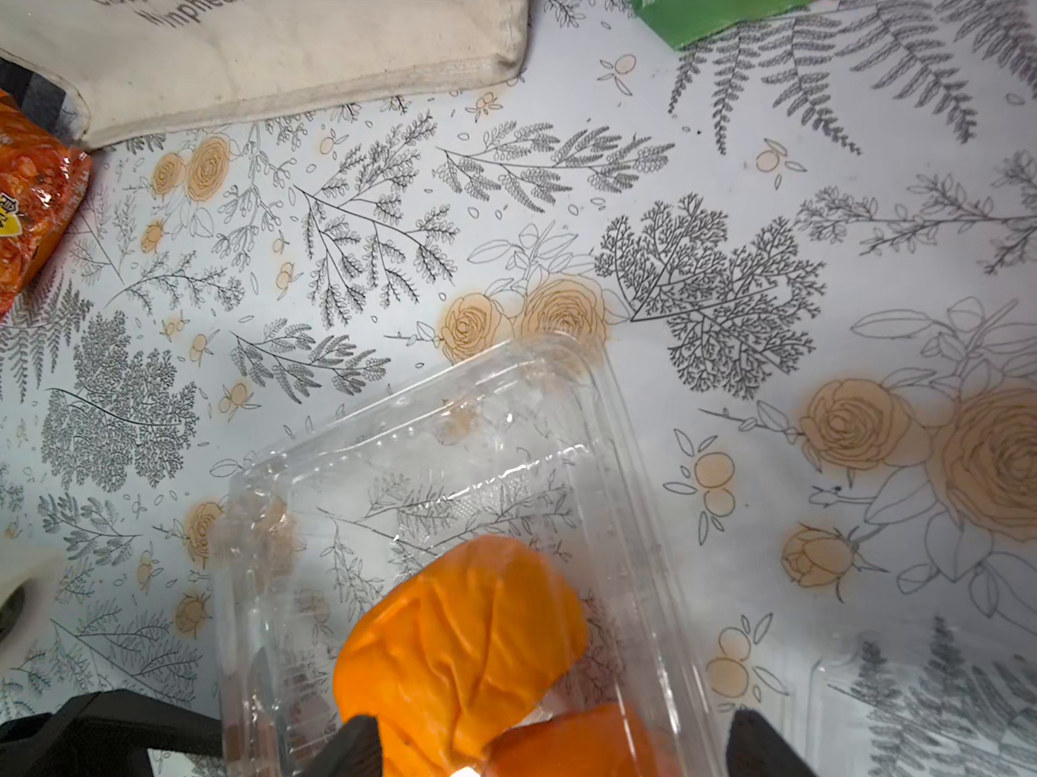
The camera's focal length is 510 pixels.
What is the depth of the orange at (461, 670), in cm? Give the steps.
Actual size ~ 5.1 cm
Edges: (391, 591), (511, 726)
Size in pixels = sqrt((511 - 391)**2 + (726 - 591)**2) = 181 px
Depth = focal length * actual size / size in pixels = 510 * 5.1 / 181 = 14.4 cm
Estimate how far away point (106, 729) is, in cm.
18.6
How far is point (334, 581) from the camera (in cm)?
22.8
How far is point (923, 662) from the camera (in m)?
0.14
